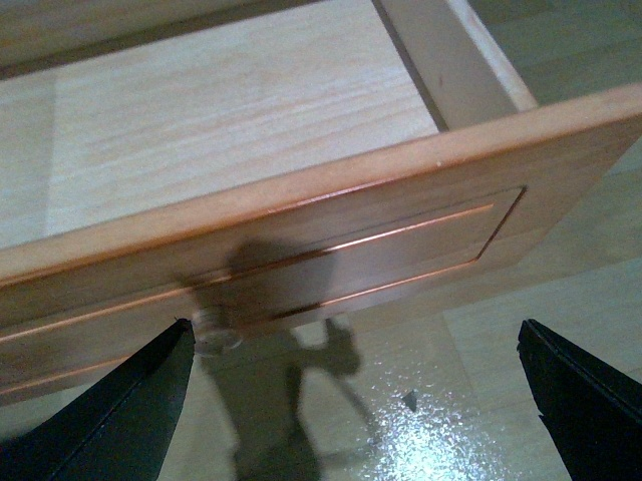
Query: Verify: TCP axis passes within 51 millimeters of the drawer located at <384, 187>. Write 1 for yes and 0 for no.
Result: 1
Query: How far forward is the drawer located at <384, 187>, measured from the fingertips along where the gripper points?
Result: For the fingertips to be even with the drawer located at <384, 187>, the arm must advance 1.4 inches.
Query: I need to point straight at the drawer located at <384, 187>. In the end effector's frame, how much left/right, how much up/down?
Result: The alignment correction needed for the drawer located at <384, 187> in the tool frame is 0.4 inches to the right and 1.0 inches up.
